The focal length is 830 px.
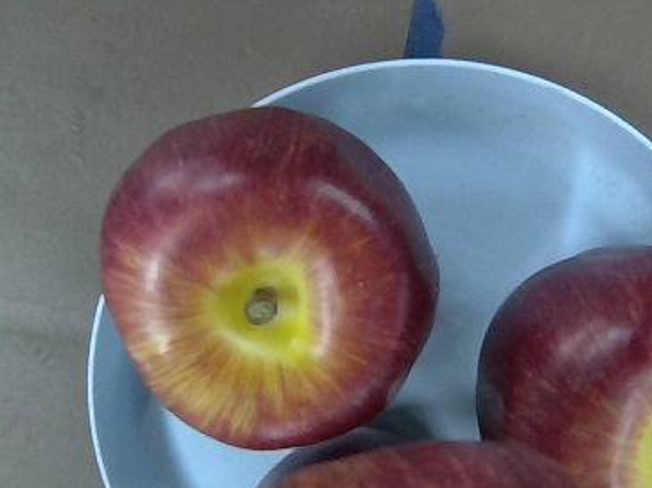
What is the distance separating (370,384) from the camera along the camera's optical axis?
6.99 inches

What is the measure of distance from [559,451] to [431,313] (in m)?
0.041

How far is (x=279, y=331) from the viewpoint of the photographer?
0.569 ft

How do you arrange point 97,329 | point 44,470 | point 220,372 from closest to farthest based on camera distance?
point 220,372 < point 97,329 < point 44,470

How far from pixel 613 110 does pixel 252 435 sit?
5.33 inches

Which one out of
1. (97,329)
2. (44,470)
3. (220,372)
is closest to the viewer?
(220,372)

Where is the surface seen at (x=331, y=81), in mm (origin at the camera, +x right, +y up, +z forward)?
(1, 41, 214)

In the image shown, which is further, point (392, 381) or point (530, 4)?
point (530, 4)

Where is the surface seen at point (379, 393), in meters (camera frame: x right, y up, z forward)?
(0.012, -0.033, 0.180)

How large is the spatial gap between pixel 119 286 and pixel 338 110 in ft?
0.255

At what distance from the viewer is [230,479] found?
249 millimetres

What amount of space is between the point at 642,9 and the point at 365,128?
0.270 feet

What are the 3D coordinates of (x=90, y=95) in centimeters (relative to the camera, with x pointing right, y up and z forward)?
(-6.6, 4.2, 24.1)

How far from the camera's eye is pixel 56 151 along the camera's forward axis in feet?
0.801

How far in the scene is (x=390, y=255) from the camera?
0.172m

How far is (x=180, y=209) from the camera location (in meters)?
0.171

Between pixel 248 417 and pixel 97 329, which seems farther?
pixel 97 329

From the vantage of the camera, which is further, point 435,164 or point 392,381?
point 435,164

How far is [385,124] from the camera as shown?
225mm

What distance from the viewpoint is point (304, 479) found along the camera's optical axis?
0.134m

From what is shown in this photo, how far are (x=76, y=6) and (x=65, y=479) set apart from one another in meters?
0.141

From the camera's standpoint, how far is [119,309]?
0.178 meters

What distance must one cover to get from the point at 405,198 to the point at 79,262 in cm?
11.2
